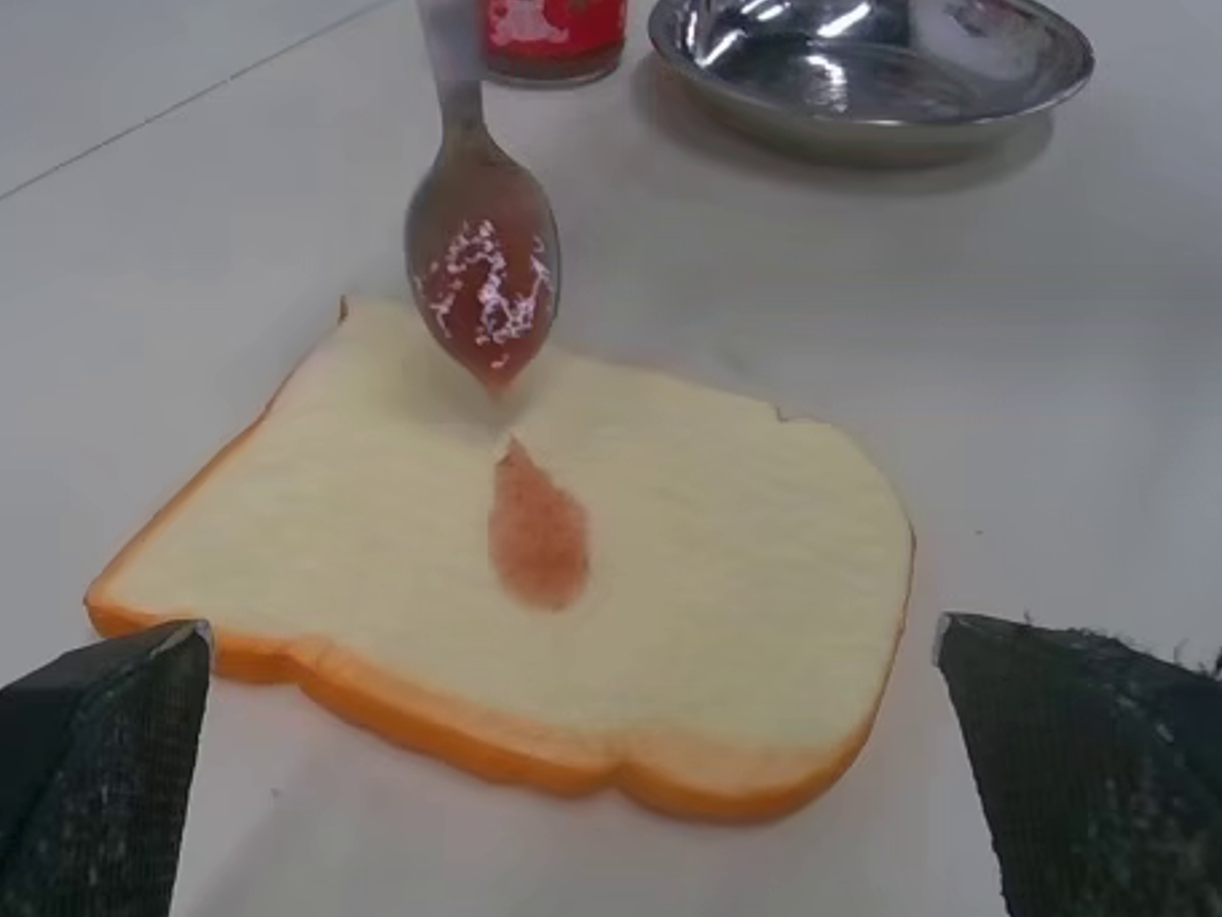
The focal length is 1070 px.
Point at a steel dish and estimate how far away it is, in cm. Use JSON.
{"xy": [869, 52], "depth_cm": 37.9}
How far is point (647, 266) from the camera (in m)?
0.288
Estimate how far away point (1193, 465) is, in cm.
22.8
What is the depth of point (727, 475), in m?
0.211
